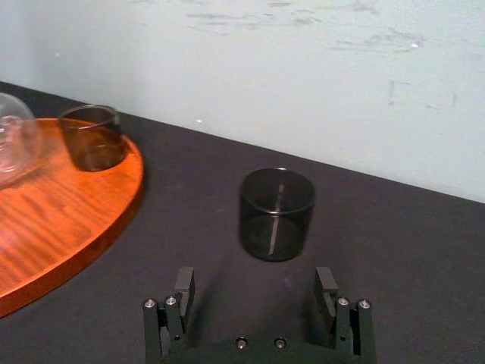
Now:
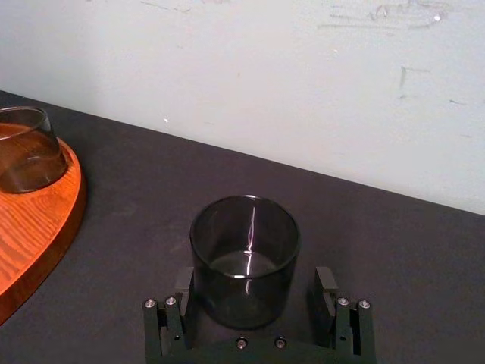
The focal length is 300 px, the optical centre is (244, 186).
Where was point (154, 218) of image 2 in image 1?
[199, 192]
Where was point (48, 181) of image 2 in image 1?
[113, 163]
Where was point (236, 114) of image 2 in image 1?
[260, 115]
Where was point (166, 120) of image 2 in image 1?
[199, 121]
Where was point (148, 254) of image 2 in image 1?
[198, 215]
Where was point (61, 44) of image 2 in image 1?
[116, 57]
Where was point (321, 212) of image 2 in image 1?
[328, 192]
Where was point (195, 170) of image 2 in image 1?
[226, 159]
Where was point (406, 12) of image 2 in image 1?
[392, 40]
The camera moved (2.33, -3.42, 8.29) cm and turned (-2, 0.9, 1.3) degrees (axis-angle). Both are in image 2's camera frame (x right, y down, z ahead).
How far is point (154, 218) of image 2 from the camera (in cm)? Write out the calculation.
Match in image 1: (199, 192)
Lens distortion: small
Without the rotation = (199, 192) rotated by (2, -0.9, -1.3) degrees = (194, 183)
Shift in x = 194 - 154 = 40 px
Pixels from centre = 194 - 244 = -50 px
Depth = (focal length * move right - pixels from centre * move ahead) / shift = (300 * 2.33 - (-50) * 8.29) / 40 = (699 - (-414.5)) / 40 = 1113.5 / 40 = 27.8 cm
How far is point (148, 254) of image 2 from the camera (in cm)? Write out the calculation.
Match in image 1: (198, 215)
Lens distortion: small
Without the rotation = (198, 215) rotated by (2, -0.9, -1.3) degrees = (194, 206)
Shift in y = 206 - 254 = -48 px
Pixels from centre = 206 - 186 = 20 px
Depth = (focal length * move down - pixels from centre * move ahead) / shift = (300 * (-3.42) - 20 * 8.29) / (-48) = (-1026 - 165.8) / (-48) = -1191.8 / (-48) = 24.8 cm
